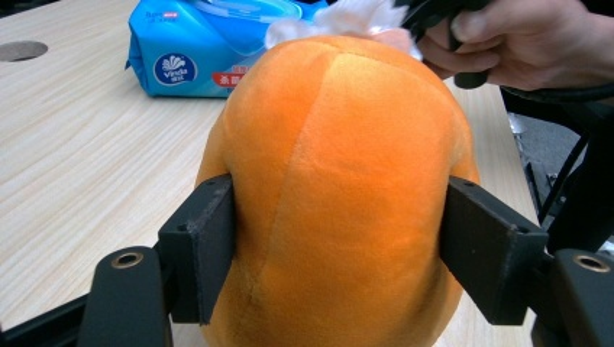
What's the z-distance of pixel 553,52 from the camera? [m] It's 0.199m away.
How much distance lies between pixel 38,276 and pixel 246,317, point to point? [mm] Just about 161mm.
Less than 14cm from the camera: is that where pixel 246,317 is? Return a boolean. True
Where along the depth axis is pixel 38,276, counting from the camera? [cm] That's 16.9cm.
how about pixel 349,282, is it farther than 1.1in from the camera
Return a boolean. True
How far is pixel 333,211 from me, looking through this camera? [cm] About 7.0cm from the camera.
